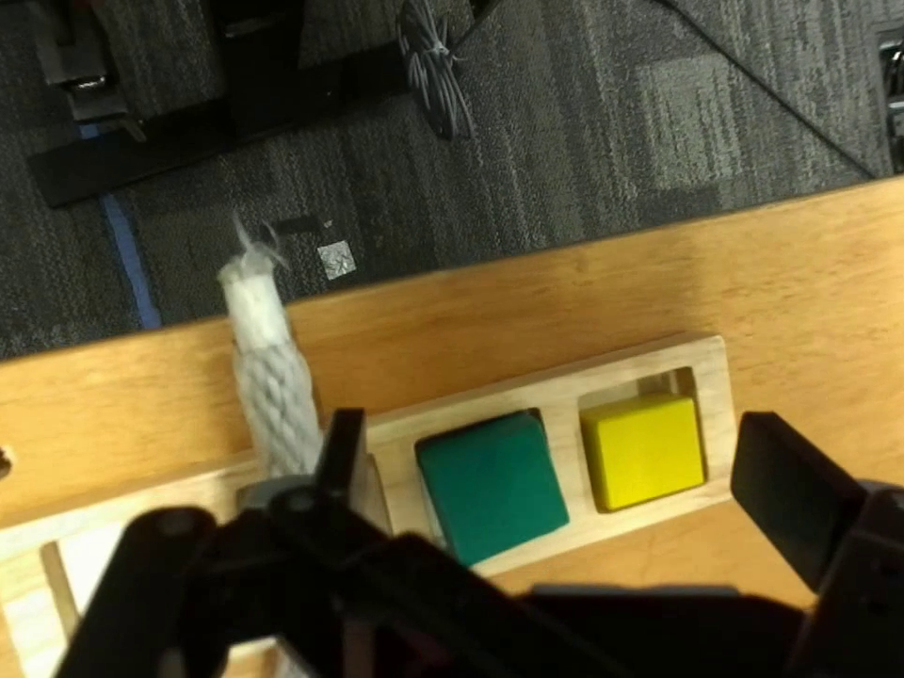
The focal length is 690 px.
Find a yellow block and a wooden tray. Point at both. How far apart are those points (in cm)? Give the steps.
Yellow block: at (646, 452), depth ≈ 20.7 cm
Wooden tray: at (713, 415), depth ≈ 21.4 cm
Offset in the image plane ≈ 2.5 cm
Depth offset = 21.4 − 20.7 = 0.7 cm
Total distance = √(offset in the image plane² + depth offset²) = √(2.5² + 0.7²) = 2.6 cm
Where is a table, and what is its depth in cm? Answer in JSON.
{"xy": [873, 283], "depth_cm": 23.5}
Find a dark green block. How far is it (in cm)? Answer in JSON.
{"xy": [492, 484], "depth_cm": 19.4}
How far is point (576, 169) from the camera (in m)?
1.152
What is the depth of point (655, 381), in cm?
21.3
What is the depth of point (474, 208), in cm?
112.4
